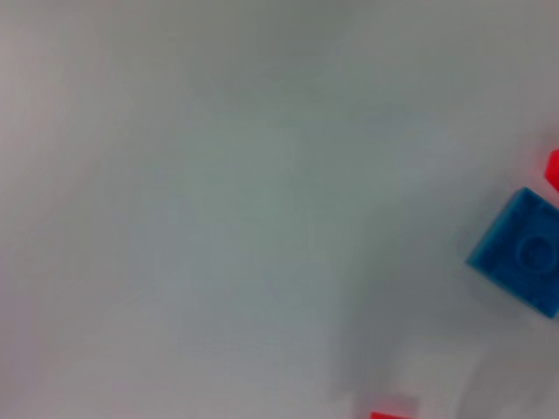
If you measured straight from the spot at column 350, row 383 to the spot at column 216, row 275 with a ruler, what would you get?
6.2 centimeters or so.
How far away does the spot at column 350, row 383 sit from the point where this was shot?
Somewhere near 18.9 centimeters.
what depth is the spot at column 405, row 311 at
Approximately 19.0 centimeters.
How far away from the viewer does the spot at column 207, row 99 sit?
20.0 centimeters or so.
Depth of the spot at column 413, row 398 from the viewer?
Maybe 18.7 centimeters.
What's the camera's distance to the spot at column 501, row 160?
The camera is 19.1 centimeters from the spot at column 501, row 160.
